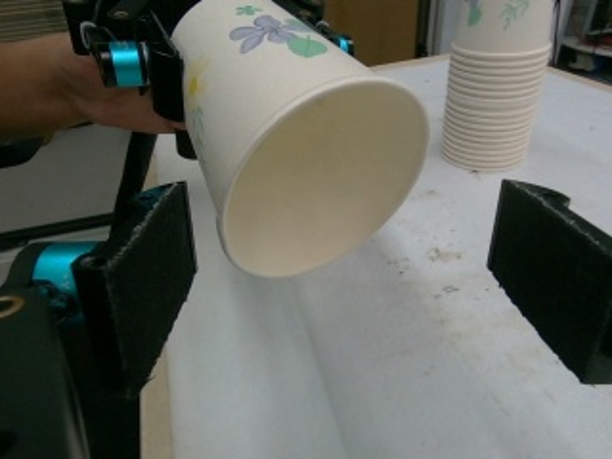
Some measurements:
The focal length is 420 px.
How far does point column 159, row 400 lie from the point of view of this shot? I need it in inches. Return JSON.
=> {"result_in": 7.9}
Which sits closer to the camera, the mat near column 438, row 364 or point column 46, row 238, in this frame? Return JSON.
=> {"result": "mat near column 438, row 364"}
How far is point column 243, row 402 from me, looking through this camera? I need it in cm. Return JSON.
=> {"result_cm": 19.6}
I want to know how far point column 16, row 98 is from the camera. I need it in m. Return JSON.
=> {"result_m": 0.279}
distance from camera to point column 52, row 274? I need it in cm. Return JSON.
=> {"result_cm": 8.0}
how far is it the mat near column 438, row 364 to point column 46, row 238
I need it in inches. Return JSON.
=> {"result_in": 61.6}
